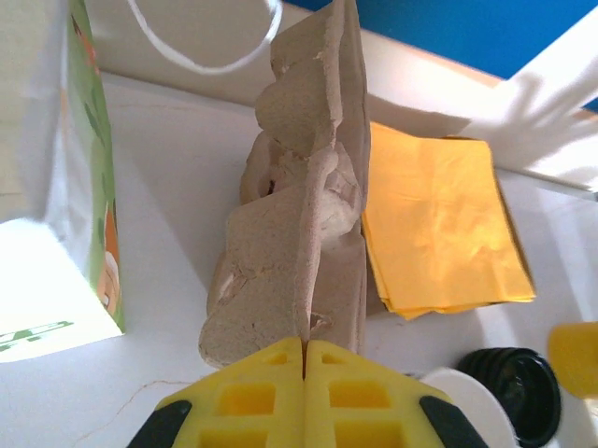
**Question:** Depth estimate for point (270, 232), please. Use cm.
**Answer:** Roughly 12.7cm.

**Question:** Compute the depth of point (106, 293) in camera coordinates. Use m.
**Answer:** Estimated at 0.199m.

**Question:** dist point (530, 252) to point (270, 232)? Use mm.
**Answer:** ~525mm

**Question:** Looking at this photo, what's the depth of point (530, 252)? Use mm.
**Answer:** Around 523mm.

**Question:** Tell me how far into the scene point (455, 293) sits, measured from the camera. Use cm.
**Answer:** Roughly 37.6cm from the viewpoint.

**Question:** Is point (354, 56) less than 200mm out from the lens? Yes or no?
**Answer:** yes

